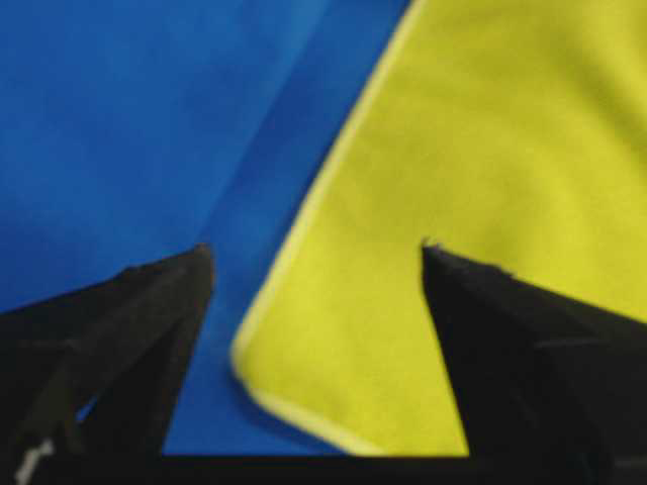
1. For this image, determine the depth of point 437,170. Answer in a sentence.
Relative to the camera, point 437,170 sits at a depth of 0.265m.
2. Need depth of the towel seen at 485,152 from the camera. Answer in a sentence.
The towel seen at 485,152 lies at roughly 0.269m from the camera.
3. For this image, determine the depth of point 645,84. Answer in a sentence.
Point 645,84 sits 0.277m from the camera.
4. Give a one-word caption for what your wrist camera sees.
Cloth
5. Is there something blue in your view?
Yes, there is a blue surface that looks like cloth.
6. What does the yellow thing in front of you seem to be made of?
It seems to be made of soft fabric.
